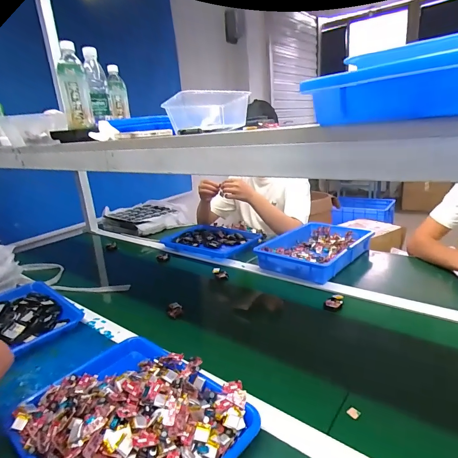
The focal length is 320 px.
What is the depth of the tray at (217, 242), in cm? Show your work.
Edge pixels: (160, 242), (263, 237)
Real size ≈ 39.2 cm
Apparent size = √((263 - 160)² + (242 - 237)²) = 103 px
Depth = focal length · real size / apparent size = 320 · 39.2 / 103 = 121.8 cm
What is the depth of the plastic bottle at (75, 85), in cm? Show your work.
Edge pixels: (64, 40), (82, 128)
Real size ≈ 21.8 cm
Apparent size = √((82 - 64)² + (128 - 40)²) = 90 px
Depth = focal length · real size / apparent size = 320 · 21.8 / 90 = 77.5 cm
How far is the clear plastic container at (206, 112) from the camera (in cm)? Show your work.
Edge pixels: (161, 106), (249, 100)
Real size ≈ 18.2 cm
Apparent size = √((249 - 161)² + (106 - 100)²) = 88 px
Depth = focal length · real size / apparent size = 320 · 18.2 / 88 = 66.2 cm
